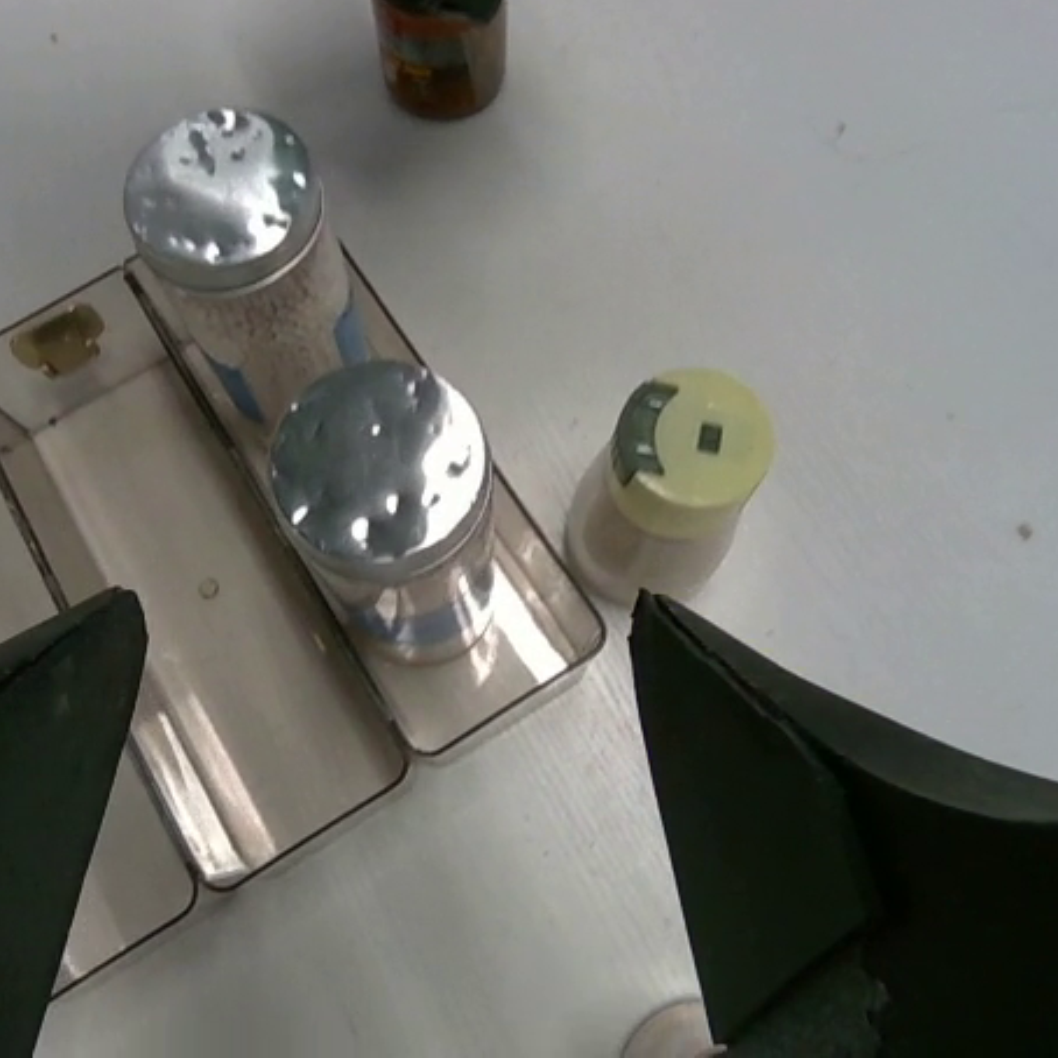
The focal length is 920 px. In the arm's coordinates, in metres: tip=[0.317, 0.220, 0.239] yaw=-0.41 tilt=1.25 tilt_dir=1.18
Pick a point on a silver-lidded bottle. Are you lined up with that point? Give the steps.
Silver-lidded bottle: pixel (381, 457)
Where the gripper would land, going straight down: (435, 756)
Offset right in the image ≈ -0.009 m
Offset up in the image ≈ 0.058 m
Image right, in the arm's axes = (cos(yaw), sin(yaw)) = (cos(-0.41), sin(-0.41)) = (0.917, -0.399)
Image up, in the arm's axes = (-sin(yaw), cos(yaw)) = (0.399, 0.917)
Move = offset right × image right + offset up × image up = -0.009 × (0.917, -0.399) + 0.058 × (0.399, 0.917) = (0.015, 0.057) m
Goal = tip + move = (0.317, 0.220) + (0.015, 0.057) = (0.332, 0.277) m
Length of the move = √(0.015² + 0.057²) = 0.059 m
Lined up (within 0.02 m)? 0.059 ≥ 0.02, so no
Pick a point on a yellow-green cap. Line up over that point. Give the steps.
Yellow-green cap: pixel (695, 441)
Where the gripper would land, going straight down: (435, 756)
Offset right in the image ≈ 0.082 m
Offset up in the image ≈ 0.082 m
Image right, in the arm's axes = (cos(yaw), sin(yaw)) = (cos(-0.41), sin(-0.41)) = (0.917, -0.399)
Image up, in the arm's axes = (-sin(yaw), cos(yaw)) = (0.399, 0.917)
Move = offset right × image right + offset up × image up = 0.082 × (0.917, -0.399) + 0.082 × (0.399, 0.917) = (0.108, 0.042) m
Goal = tip + move = (0.317, 0.220) + (0.108, 0.042) = (0.425, 0.262) m
Length of the move = √(0.108² + 0.042²) = 0.116 m
Already lined up (within 0.02 m)? 0.116 ≥ 0.02, so no
